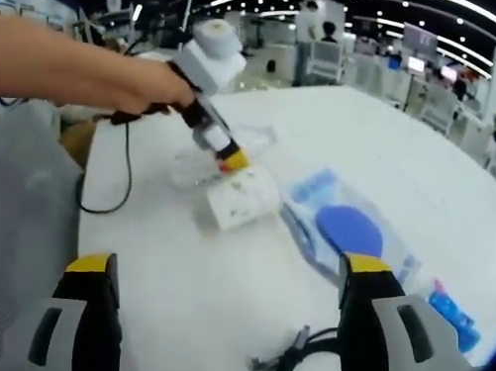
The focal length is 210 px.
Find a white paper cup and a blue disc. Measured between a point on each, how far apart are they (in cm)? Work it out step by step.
White paper cup: at (248, 196), depth ≈ 23.8 cm
Blue disc: at (345, 226), depth ≈ 23.5 cm
Gap in the image plane ≈ 13.6 cm
Depth gap = 23.8 - 23.5 = 0.3 cm
Total distance = √(gap in the image plane² + depth gap²) = √(13.6² + 0.3²) = 13.6 cm
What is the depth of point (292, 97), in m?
0.718
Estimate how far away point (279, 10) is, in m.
4.133
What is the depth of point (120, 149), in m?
0.419
